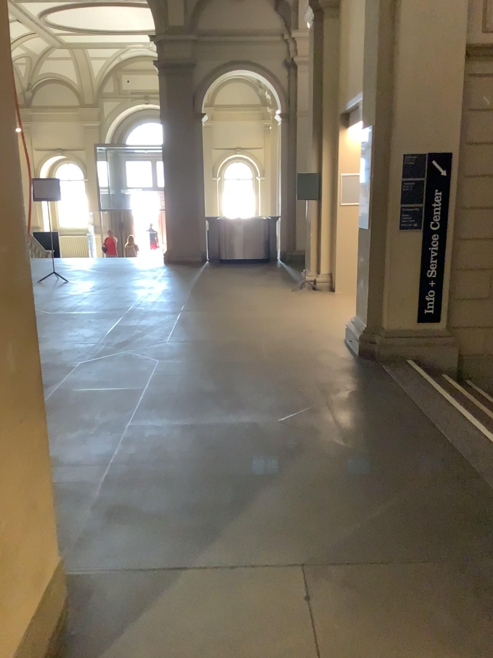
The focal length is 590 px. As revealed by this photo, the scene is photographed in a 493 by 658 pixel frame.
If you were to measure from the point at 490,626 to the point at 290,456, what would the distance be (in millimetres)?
1541

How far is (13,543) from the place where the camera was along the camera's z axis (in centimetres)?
173

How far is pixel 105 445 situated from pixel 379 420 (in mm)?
1798

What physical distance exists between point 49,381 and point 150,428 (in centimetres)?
138

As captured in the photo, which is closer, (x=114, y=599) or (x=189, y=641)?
(x=189, y=641)

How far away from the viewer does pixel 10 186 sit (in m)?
1.72

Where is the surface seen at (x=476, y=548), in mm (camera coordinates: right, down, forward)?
(1001, 955, 2566)

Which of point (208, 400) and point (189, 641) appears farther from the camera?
point (208, 400)

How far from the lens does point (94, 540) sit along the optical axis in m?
2.66

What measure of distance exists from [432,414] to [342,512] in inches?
59.3

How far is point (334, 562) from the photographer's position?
2482 mm

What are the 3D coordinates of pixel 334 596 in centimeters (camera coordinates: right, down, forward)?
(34, 103, 228)

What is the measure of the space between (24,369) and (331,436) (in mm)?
2333

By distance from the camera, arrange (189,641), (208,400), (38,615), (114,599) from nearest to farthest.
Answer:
(38,615) → (189,641) → (114,599) → (208,400)

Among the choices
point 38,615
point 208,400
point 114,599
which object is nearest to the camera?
point 38,615

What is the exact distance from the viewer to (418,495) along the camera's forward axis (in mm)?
3008

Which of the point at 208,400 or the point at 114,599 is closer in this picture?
the point at 114,599

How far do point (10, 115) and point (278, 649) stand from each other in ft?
6.24

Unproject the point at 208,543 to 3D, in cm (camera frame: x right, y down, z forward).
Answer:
(-17, 95, 264)

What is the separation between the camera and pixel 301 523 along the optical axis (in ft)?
9.10

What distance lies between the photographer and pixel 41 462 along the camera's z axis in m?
2.01

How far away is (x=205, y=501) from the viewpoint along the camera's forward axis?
2996 mm

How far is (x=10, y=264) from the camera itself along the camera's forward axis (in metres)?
1.70
